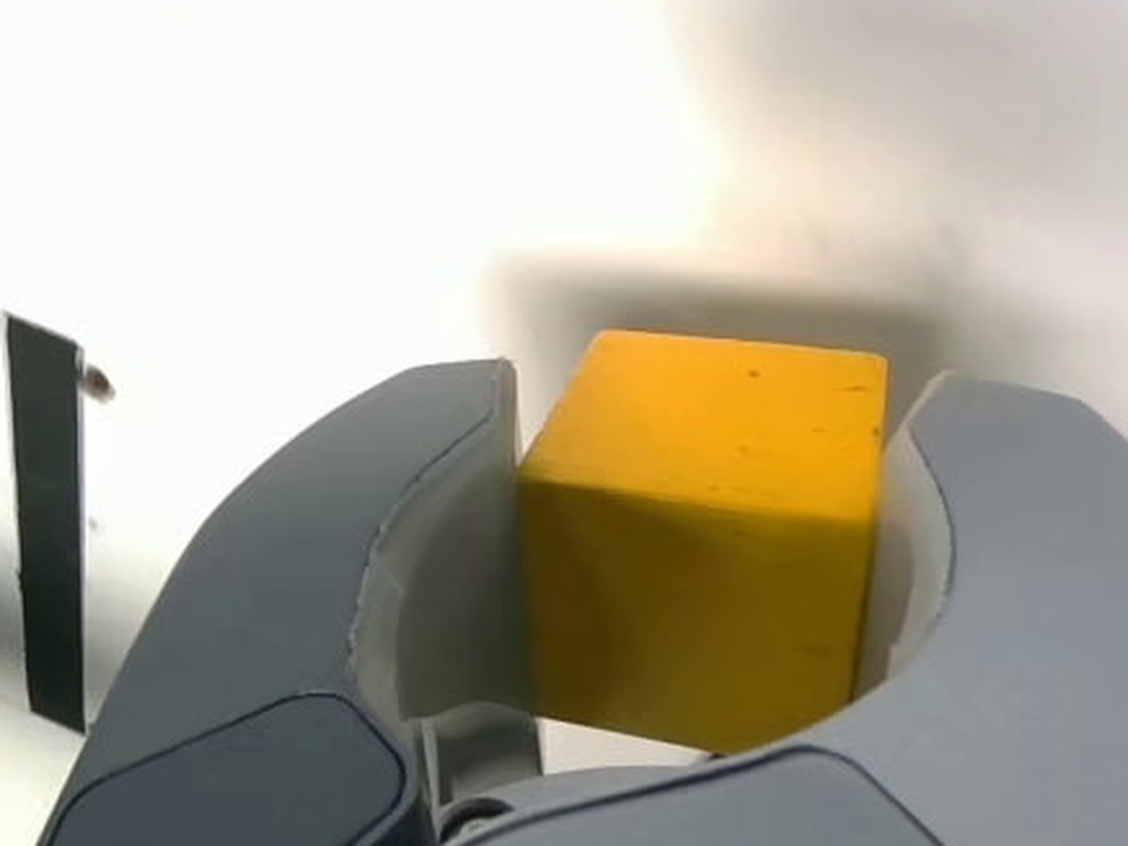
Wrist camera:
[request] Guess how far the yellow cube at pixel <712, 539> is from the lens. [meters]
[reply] 0.106
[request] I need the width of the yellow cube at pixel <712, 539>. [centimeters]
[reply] 3.7
